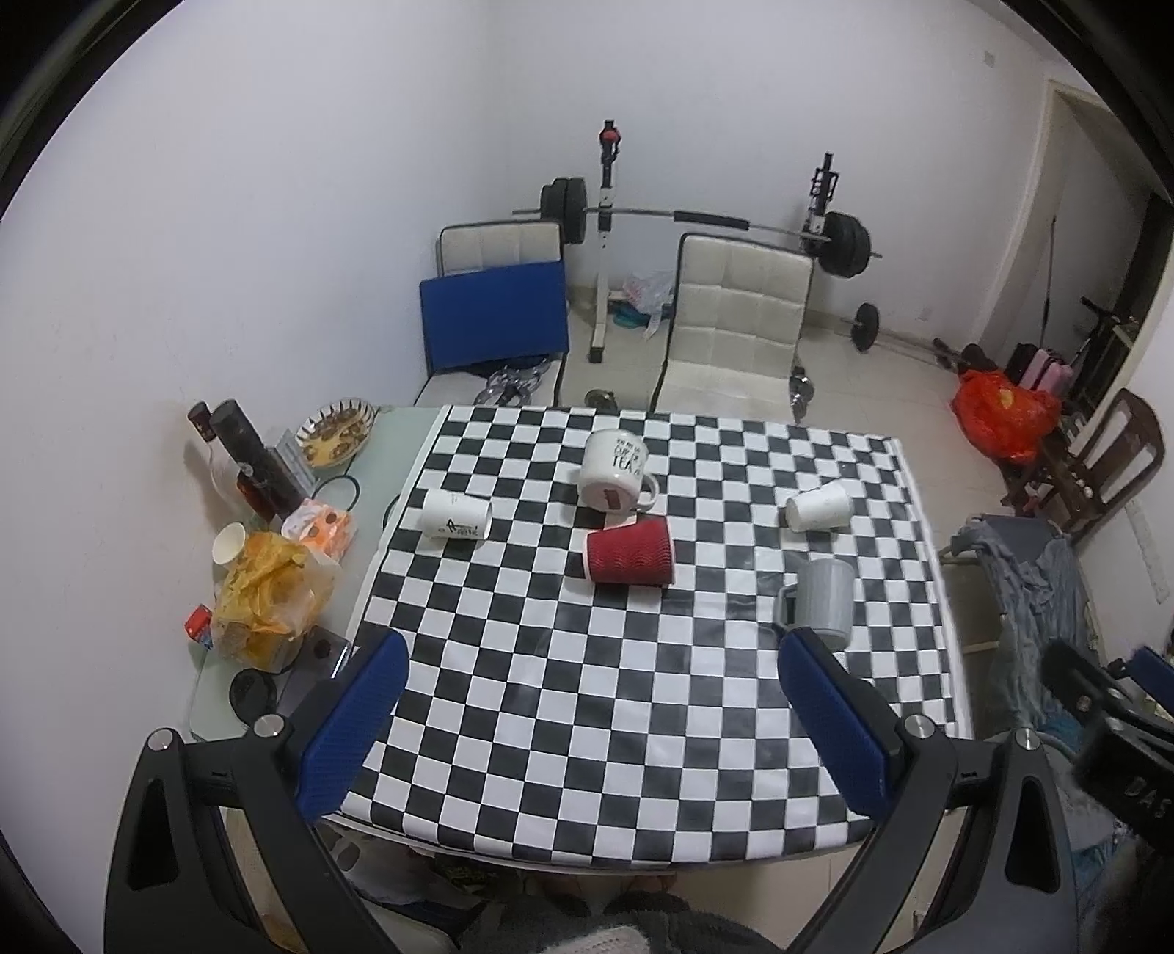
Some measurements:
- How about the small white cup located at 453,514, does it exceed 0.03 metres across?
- yes
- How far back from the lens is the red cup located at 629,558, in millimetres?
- 526 millimetres
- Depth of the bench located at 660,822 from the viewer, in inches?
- 15.5 inches
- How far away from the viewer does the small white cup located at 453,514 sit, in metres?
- 0.576 metres
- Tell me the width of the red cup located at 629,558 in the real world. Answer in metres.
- 0.074 metres
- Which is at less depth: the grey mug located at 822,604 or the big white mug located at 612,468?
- the grey mug
